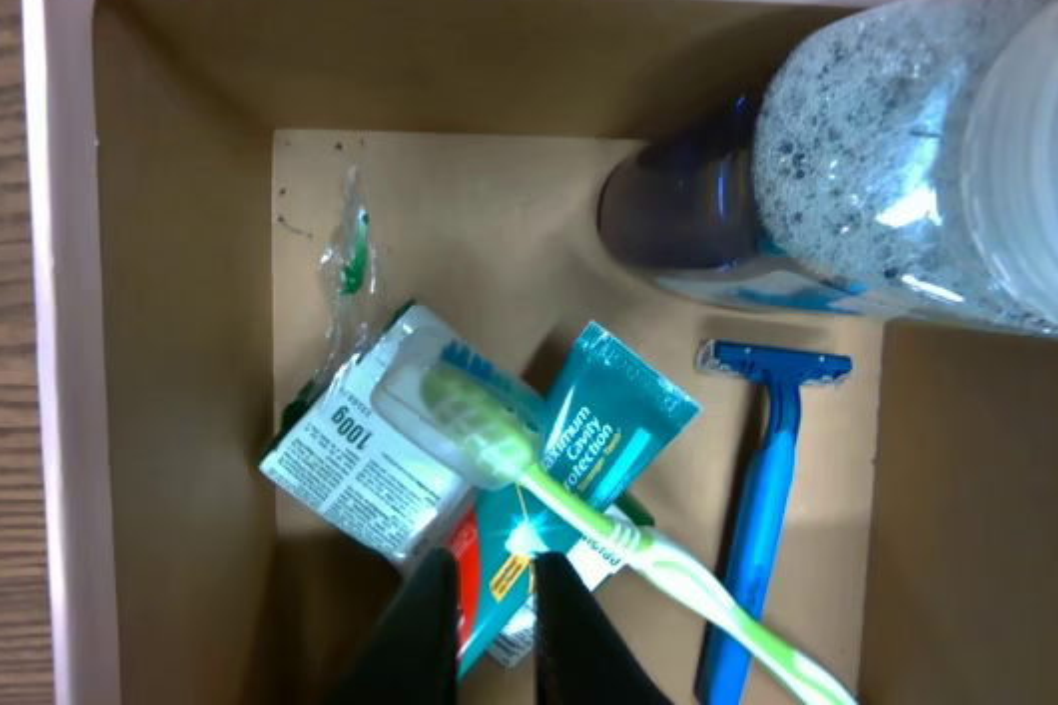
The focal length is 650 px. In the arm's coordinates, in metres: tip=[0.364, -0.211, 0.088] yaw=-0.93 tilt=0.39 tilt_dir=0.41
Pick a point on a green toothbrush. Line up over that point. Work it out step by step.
Green toothbrush: at (488, 442)
Spot straight below the gripper: (476, 485)
Offset right in the image ≈ 0.002 m
Offset up in the image ≈ 0.010 m
Image right, in the arm's axes = (cos(yaw), sin(yaw)) = (cos(-0.93), sin(-0.93)) = (0.598, -0.802)
Image up, in the arm's axes = (-sin(yaw), cos(yaw)) = (0.802, 0.598)
Move = offset right × image right + offset up × image up = 0.002 × (0.598, -0.802) + 0.010 × (0.802, 0.598) = (0.009, 0.004) m
Target = tip + move = (0.364, -0.211) + (0.009, 0.004) = (0.373, -0.207) m
Distance to move = √(0.009² + 0.004²) = 0.010 m
Lined up to begin with (within 0.02 m)? 0.010 < 0.02, so yes
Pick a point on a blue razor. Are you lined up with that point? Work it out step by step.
Blue razor: at (781, 368)
Spot straight below the gripper: (476, 485)
Offset right in the image ≈ 0.088 m
Offset up in the image ≈ 0.022 m
Image right, in the arm's axes = (cos(yaw), sin(yaw)) = (cos(-0.93), sin(-0.93)) = (0.598, -0.802)
Image up, in the arm's axes = (-sin(yaw), cos(yaw)) = (0.802, 0.598)
Move = offset right × image right + offset up × image up = 0.088 × (0.598, -0.802) + 0.022 × (0.802, 0.598) = (0.070, -0.057) m
Target = tip + move = (0.364, -0.211) + (0.070, -0.057) = (0.434, -0.268) m
Distance to move = √(0.070² + (-0.057)²) = 0.090 m
Lined up (within 0.02 m)? 0.090 ≥ 0.02, so no
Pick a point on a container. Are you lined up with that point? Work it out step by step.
Container: at (216, 94)
Spot straight below the gripper: (476, 485)
Offset right in the image ≈ -0.054 m
Offset up in the image ≈ 0.083 m
Image right, in the arm's axes = (cos(yaw), sin(yaw)) = (cos(-0.93), sin(-0.93)) = (0.598, -0.802)
Image up, in the arm's axes = (-sin(yaw), cos(yaw)) = (0.802, 0.598)
Move = offset right × image right + offset up × image up = -0.054 × (0.598, -0.802) + 0.083 × (0.802, 0.598) = (0.034, 0.093) m
Target = tip + move = (0.364, -0.211) + (0.034, 0.093) = (0.398, -0.118) m
Distance to move = √(0.034² + 0.093²) = 0.099 m
Lined up (within 0.02 m)? 0.099 ≥ 0.02, so no
